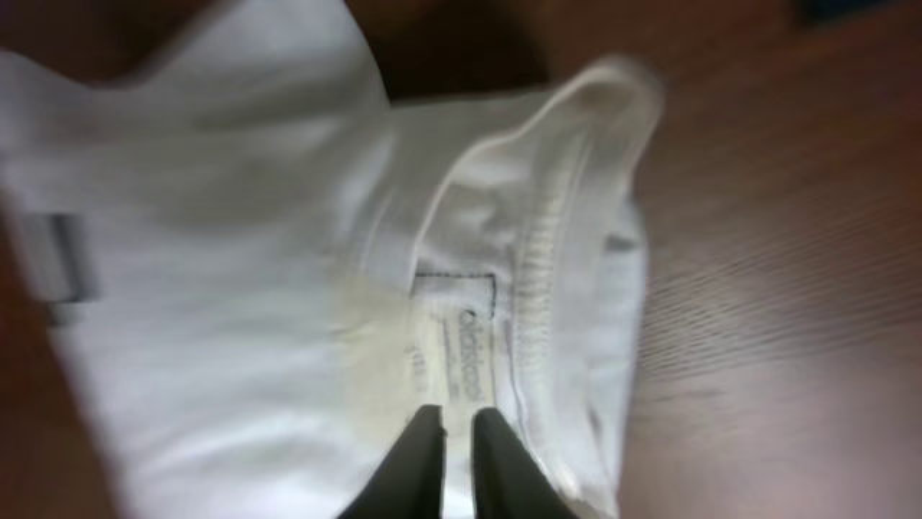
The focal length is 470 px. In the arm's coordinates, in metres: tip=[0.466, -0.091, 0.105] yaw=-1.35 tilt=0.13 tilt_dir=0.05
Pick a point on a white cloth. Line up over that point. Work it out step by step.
White cloth: at (319, 225)
Spot straight below the gripper: (452, 267)
Error right in the picture ≈ -0.057 m
Error up in the picture ≈ 0.015 m
Picture right, in the arm's axes = (cos(yaw), sin(yaw)) = (cos(-1.35), sin(-1.35)) = (0.219, -0.976)
Picture up, in the arm's axes = (-sin(yaw), cos(yaw)) = (0.976, 0.219)
Move = error right * picture right + error up * picture up = -0.057 * (0.219, -0.976) + 0.015 * (0.976, 0.219) = (0.002, 0.059) m
Goal = tip + move = (0.466, -0.091) + (0.002, 0.059) = (0.468, -0.032) m
Distance to move = sqrt(0.002^2 + 0.059^2) = 0.059 m
Lined up before the move (within 0.02 m)? 0.059 >= 0.02, so no
